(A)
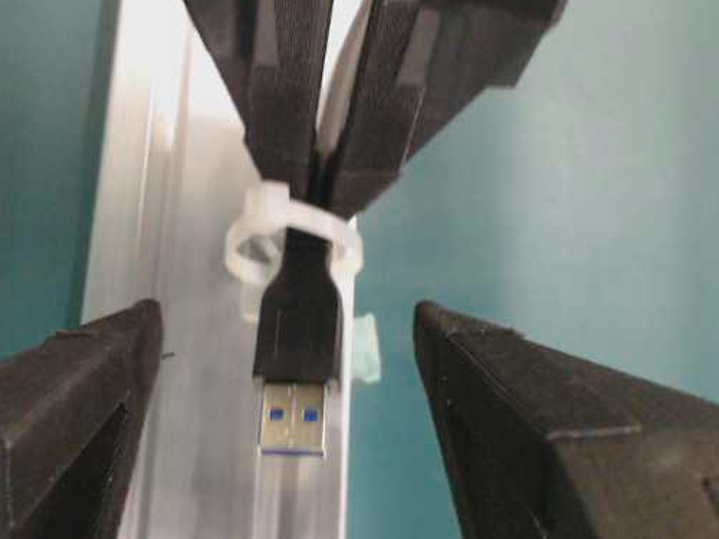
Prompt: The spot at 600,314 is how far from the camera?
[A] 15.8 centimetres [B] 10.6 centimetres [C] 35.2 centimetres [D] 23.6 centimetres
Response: [D]

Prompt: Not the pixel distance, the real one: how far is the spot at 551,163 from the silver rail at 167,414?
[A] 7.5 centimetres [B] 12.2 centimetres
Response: [B]

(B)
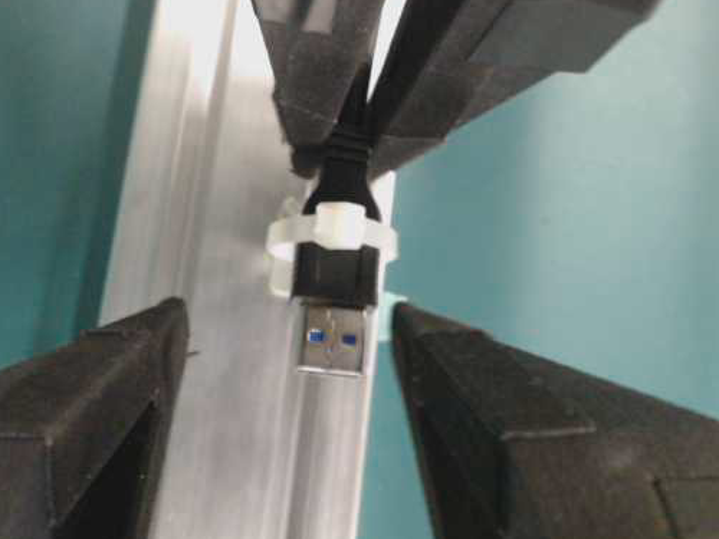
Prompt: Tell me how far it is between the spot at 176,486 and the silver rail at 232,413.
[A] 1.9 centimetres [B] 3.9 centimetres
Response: [A]

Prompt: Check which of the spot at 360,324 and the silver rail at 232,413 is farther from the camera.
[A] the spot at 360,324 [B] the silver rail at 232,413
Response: [B]

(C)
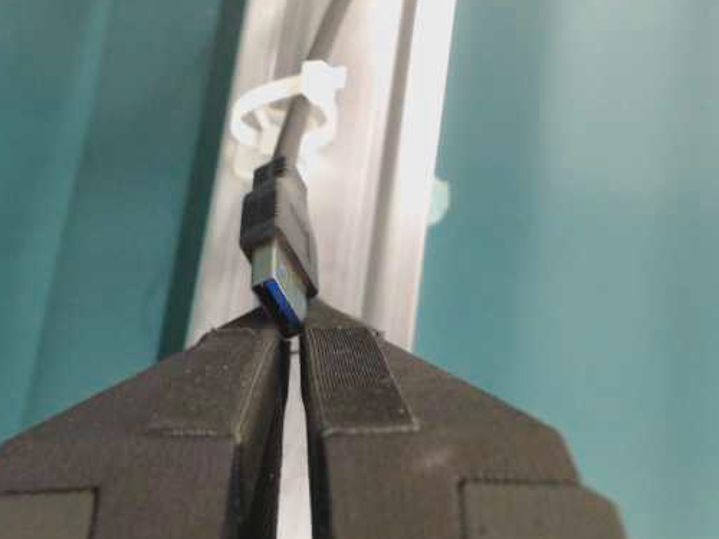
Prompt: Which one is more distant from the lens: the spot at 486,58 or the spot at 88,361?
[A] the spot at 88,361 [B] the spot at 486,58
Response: [B]

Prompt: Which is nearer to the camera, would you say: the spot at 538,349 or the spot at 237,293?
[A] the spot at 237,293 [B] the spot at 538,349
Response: [A]

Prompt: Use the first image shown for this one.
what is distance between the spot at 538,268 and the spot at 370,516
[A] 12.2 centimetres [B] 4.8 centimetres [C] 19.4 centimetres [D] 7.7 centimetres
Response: [D]

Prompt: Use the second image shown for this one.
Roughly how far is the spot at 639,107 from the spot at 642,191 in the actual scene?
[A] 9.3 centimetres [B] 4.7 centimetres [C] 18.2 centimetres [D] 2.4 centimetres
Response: [D]

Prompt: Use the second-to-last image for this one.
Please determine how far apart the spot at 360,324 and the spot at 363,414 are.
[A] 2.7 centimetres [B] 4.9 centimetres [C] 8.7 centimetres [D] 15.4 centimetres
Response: [B]

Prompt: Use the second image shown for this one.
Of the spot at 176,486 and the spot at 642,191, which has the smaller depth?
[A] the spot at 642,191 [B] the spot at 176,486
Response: [B]

